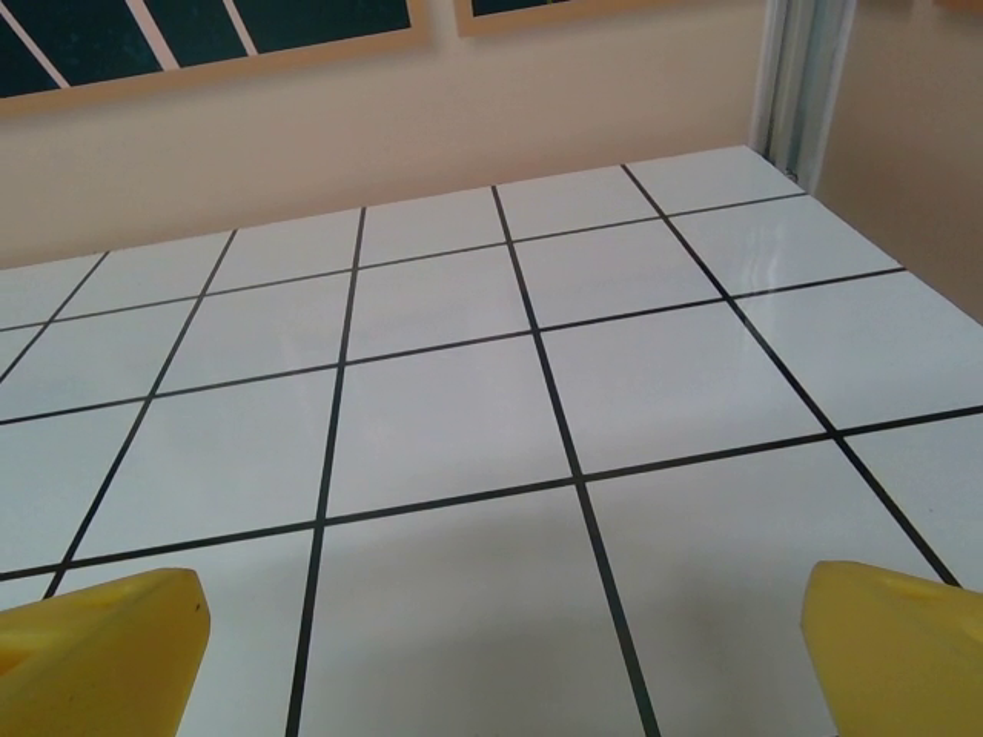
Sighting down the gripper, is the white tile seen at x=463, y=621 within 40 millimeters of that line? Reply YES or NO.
NO
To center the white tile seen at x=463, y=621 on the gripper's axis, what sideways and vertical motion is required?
Shift 1.1 centimeters to the left and 8.3 centimeters down.
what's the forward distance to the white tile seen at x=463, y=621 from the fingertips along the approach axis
6.9 centimeters in the pointing direction.
